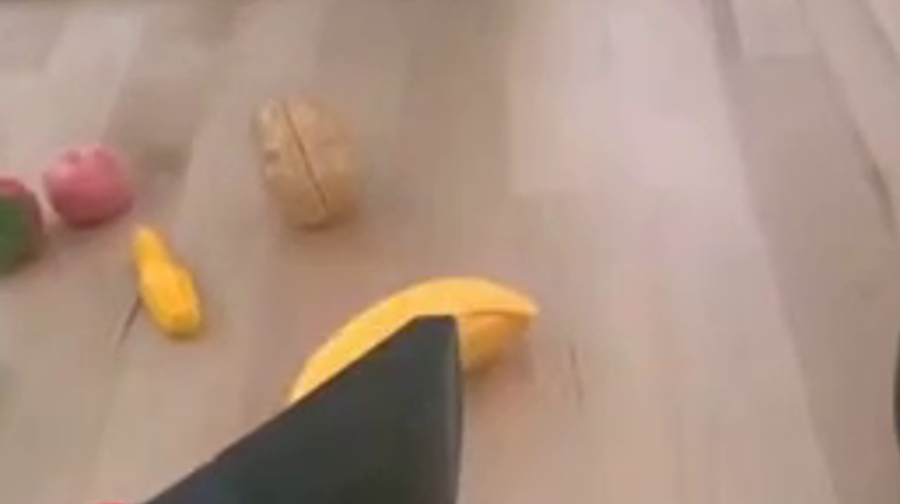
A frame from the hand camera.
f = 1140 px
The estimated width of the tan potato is 3.5 centimetres.
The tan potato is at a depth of 43.8 centimetres.
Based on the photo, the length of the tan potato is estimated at 5.1 centimetres.
